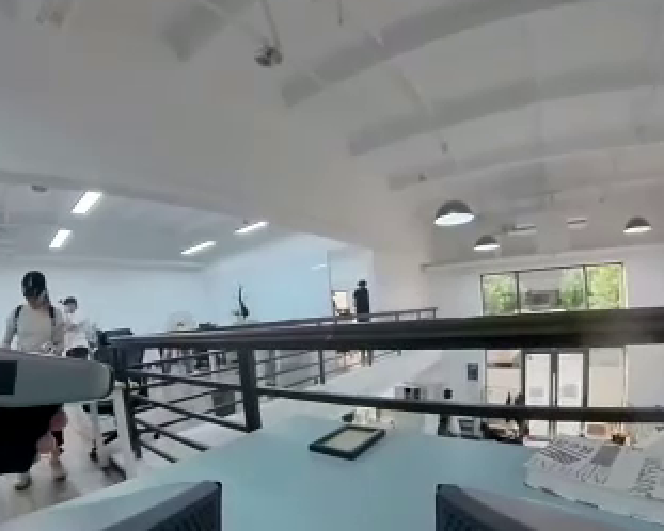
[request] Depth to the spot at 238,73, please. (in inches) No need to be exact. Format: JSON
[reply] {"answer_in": 123}
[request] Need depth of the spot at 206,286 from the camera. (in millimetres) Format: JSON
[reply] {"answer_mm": 6450}
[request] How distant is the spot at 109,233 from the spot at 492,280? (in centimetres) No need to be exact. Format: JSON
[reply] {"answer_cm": 787}
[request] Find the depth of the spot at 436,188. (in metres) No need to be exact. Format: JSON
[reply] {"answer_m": 6.00}
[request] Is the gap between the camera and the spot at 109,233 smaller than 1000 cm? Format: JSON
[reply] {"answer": true}
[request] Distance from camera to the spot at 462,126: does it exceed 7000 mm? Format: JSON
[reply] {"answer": false}
